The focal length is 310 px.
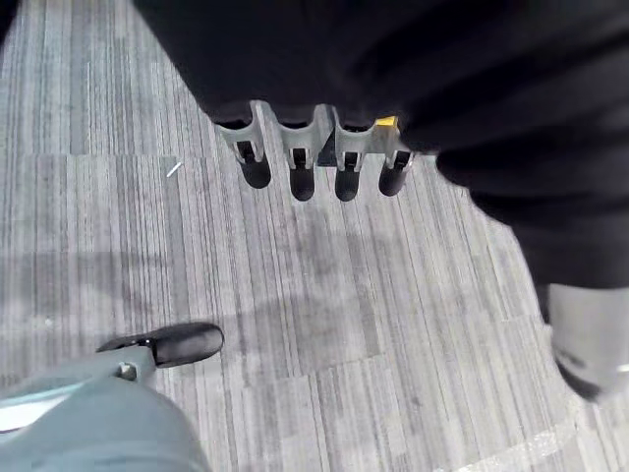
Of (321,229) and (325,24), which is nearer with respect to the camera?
(325,24)

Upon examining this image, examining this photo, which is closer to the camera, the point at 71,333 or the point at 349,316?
the point at 71,333

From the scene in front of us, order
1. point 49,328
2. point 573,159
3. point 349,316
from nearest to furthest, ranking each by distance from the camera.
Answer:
point 573,159, point 49,328, point 349,316

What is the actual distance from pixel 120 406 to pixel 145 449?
3.9cm

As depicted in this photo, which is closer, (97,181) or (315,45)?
(315,45)

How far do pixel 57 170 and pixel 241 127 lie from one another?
0.565 m

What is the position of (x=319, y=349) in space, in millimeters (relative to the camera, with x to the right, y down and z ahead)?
(-5, 184, 596)

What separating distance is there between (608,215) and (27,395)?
13.45 inches

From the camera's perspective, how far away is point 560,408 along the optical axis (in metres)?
0.777

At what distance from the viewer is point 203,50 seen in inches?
2.62

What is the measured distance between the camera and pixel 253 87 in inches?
2.96

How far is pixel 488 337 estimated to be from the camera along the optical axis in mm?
745

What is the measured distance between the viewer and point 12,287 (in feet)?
1.493

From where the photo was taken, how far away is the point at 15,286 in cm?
45.6

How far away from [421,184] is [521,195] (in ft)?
2.486

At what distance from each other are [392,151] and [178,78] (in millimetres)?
645

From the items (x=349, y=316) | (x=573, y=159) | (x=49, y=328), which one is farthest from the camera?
(x=349, y=316)

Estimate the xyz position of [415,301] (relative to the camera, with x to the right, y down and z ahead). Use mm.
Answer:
(210, 104, 693)

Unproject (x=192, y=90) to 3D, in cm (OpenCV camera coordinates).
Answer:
(-3.6, -4.5, 8.4)

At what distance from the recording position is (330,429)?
576 millimetres

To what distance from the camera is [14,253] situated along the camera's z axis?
0.464m

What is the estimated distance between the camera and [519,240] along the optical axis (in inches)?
3.13

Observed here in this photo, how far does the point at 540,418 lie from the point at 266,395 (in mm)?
674
